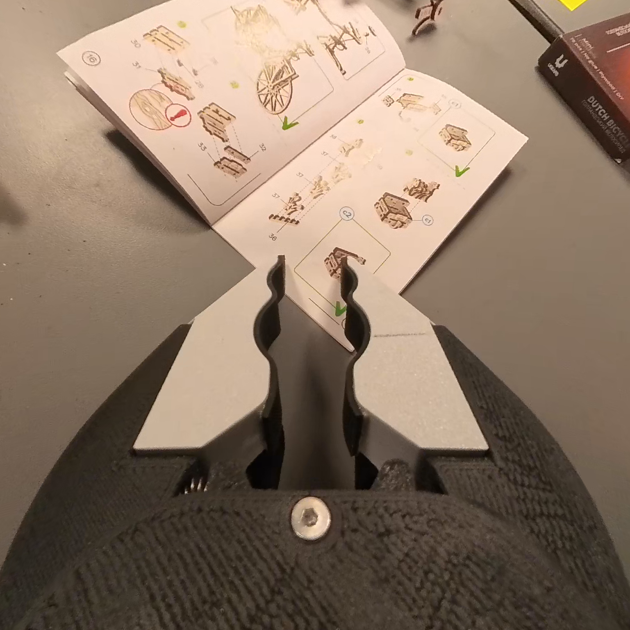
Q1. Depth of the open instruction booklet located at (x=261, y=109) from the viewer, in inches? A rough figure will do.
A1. approximately 6 in

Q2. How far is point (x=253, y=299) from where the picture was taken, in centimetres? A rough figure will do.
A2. approximately 11 cm

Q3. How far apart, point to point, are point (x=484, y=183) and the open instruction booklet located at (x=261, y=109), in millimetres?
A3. approximately 125 mm

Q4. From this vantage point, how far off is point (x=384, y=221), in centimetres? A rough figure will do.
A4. approximately 17 cm

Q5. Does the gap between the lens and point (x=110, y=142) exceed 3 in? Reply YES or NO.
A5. YES

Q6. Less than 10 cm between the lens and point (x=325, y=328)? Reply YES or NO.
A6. NO

